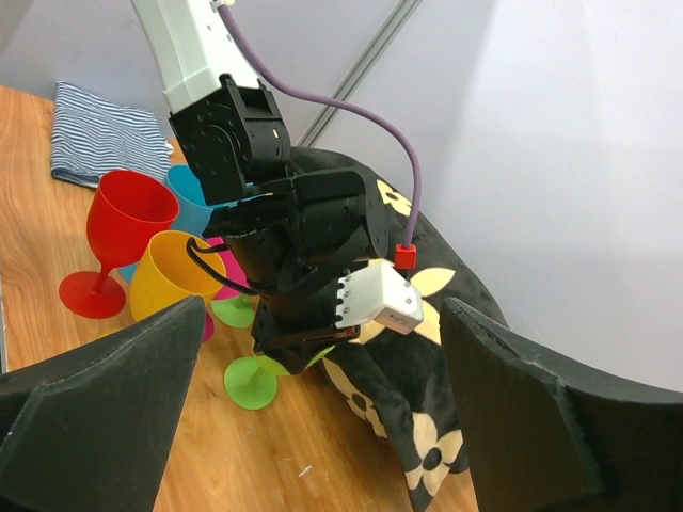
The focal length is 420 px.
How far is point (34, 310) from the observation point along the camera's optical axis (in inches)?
17.88

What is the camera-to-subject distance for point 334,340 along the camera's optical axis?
37.6cm

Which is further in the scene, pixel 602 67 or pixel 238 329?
pixel 602 67

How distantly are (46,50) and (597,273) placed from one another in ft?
3.34

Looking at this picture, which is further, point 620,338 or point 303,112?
point 303,112

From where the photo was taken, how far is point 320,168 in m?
0.72

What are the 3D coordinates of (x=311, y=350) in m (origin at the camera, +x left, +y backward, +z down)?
(0.027, -0.409, 0.096)

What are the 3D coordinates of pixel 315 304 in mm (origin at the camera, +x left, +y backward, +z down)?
(20, -359, 44)

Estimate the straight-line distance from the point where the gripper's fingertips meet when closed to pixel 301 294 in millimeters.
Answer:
185

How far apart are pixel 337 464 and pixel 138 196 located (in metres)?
0.43

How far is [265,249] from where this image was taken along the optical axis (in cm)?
31.5

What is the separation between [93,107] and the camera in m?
0.77

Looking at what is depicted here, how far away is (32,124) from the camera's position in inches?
26.05

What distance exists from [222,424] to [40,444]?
47.6cm

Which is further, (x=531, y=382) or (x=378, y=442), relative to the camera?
(x=378, y=442)

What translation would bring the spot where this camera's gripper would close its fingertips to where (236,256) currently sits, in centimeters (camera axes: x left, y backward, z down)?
(7.4, -17.9, -1.7)

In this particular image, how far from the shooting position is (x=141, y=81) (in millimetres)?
824

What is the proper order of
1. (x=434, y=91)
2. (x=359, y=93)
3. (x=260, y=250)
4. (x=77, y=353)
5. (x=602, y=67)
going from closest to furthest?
(x=77, y=353) → (x=260, y=250) → (x=602, y=67) → (x=434, y=91) → (x=359, y=93)

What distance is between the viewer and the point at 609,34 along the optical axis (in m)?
0.71

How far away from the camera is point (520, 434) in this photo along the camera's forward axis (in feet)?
0.28

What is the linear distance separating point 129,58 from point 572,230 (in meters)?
0.88

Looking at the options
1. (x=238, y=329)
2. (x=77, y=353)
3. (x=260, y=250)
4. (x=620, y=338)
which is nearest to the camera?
(x=77, y=353)

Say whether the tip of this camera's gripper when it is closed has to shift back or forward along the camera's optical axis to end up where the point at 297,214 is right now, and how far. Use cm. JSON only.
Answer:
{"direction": "forward", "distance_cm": 14.6}

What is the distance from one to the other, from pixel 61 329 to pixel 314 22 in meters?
0.79

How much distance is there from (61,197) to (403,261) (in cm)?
51.5

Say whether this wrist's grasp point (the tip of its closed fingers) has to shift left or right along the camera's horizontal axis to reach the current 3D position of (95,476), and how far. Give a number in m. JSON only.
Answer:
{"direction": "left", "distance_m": 0.043}

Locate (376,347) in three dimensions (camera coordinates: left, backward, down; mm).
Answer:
(-49, -534, 121)
